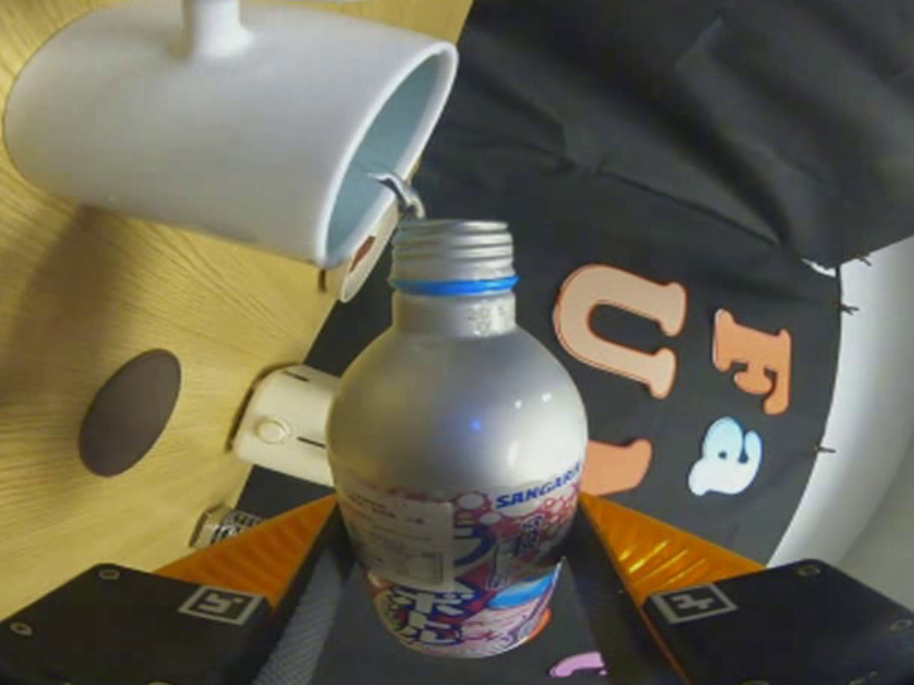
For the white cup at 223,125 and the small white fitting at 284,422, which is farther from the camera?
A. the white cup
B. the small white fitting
B

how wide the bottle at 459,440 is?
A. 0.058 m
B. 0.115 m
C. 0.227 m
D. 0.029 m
A

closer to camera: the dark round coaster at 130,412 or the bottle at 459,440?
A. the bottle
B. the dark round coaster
A

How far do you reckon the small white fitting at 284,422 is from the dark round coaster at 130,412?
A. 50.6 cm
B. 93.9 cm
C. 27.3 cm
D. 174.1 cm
C

